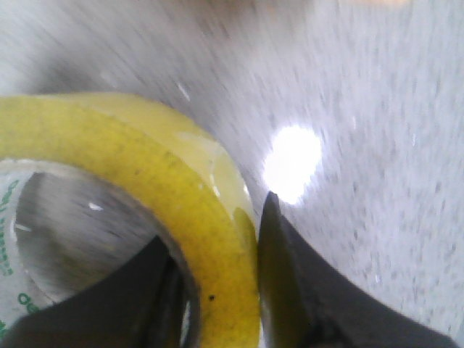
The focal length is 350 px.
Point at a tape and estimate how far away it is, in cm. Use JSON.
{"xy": [129, 141], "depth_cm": 8.2}
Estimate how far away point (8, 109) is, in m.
0.078
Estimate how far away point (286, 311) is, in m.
0.081
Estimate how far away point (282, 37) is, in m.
0.164
